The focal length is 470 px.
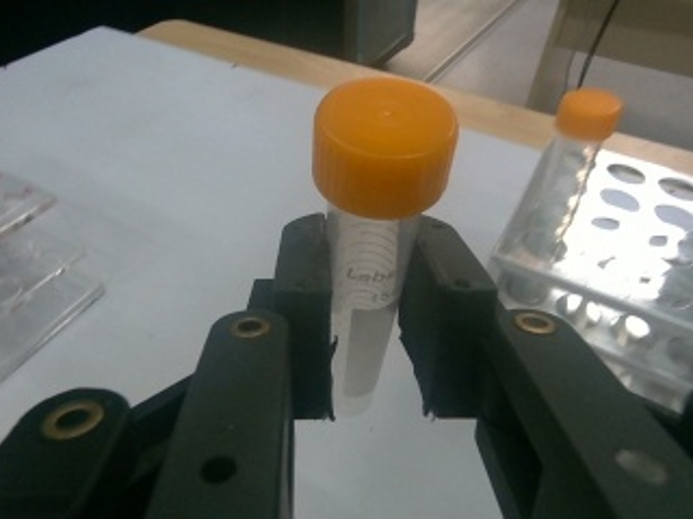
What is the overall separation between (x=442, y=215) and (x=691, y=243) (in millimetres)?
147

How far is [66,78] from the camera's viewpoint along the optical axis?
44.9 cm

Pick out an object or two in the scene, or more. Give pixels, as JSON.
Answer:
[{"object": "orange cap", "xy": [382, 206]}]

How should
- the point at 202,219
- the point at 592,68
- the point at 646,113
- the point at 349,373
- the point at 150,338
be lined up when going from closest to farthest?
the point at 349,373 → the point at 150,338 → the point at 202,219 → the point at 646,113 → the point at 592,68

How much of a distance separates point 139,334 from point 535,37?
252.1 centimetres

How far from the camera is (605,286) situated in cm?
18.4

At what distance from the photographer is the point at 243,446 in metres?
0.05

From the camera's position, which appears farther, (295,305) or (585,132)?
(585,132)

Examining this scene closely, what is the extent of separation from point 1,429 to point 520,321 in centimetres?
24.3

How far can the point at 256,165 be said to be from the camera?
0.36 metres

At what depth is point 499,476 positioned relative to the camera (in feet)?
0.24

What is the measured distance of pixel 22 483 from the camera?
0.157 ft

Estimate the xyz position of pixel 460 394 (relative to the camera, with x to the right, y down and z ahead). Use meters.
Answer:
(0.020, 0.023, 0.082)

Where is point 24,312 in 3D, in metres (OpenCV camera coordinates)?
(-0.179, 0.030, 0.254)

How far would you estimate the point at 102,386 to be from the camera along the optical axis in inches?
8.99

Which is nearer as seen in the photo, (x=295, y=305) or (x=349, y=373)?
(x=295, y=305)

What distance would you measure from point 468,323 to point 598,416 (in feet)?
0.08

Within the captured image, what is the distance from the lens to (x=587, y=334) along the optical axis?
7.93 inches
